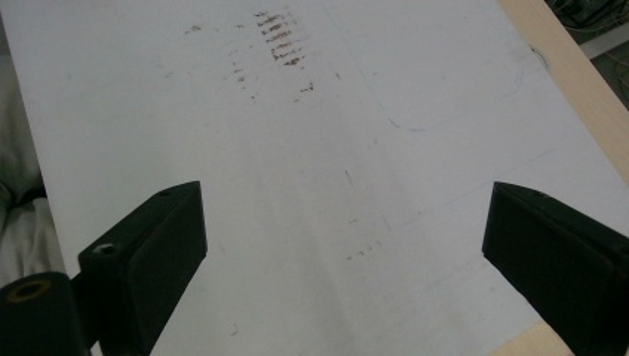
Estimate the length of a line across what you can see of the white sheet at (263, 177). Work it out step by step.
Physical size: about 53.9 cm
Edges: (45, 177), (620, 177)
Size in the image = 620 - 45 = 575 px
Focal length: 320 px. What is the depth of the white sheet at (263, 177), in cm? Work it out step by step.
Distance = focal length * physical size / size in the image = 320 * 53.9 / 575 = 30.0 cm
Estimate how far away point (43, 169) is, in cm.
26.6
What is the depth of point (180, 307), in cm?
24.7
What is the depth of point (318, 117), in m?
0.308
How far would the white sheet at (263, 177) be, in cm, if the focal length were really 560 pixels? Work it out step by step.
Distance = focal length * physical size / size in the image = 560 * 53.9 / 575 = 52.5 cm
